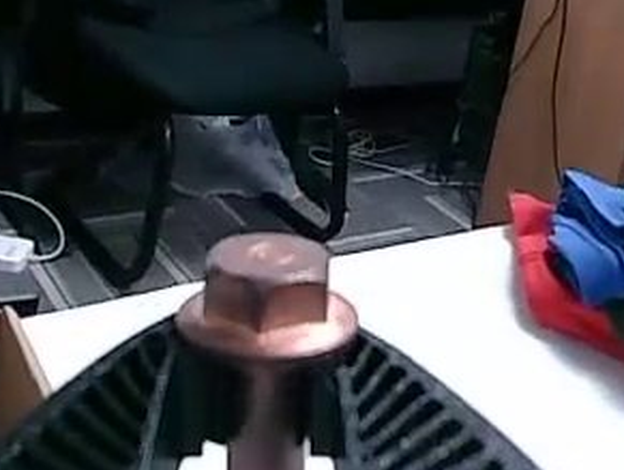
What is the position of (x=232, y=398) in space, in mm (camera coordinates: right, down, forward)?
(-10, 21, 125)

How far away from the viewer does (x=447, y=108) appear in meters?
3.82

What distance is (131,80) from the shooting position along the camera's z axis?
7.899 ft

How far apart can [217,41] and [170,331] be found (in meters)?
2.59

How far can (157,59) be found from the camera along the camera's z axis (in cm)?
247.4

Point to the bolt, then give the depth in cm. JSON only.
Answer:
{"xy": [264, 445], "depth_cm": 12.8}

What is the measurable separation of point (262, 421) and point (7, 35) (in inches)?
121.21

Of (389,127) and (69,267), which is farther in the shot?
(389,127)

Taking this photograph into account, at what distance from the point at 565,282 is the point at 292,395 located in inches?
17.09

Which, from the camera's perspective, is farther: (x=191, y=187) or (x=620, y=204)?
(x=191, y=187)

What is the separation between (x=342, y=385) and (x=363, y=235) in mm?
2630

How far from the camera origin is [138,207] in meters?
2.74

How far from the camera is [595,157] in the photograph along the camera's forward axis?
2.42 meters

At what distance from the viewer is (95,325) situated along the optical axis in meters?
0.49

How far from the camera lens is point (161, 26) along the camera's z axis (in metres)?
2.70

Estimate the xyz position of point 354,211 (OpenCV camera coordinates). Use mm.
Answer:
(128, -71, 2877)

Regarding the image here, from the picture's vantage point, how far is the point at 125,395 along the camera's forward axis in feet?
0.38

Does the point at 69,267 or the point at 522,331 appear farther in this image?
the point at 69,267
